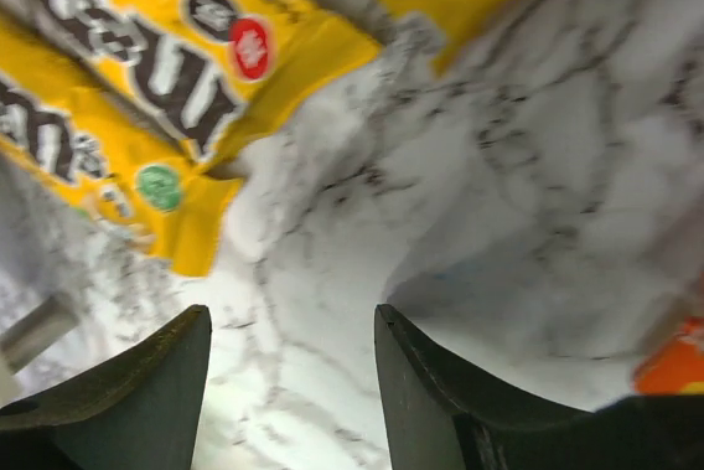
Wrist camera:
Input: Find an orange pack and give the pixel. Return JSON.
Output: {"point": [673, 370]}
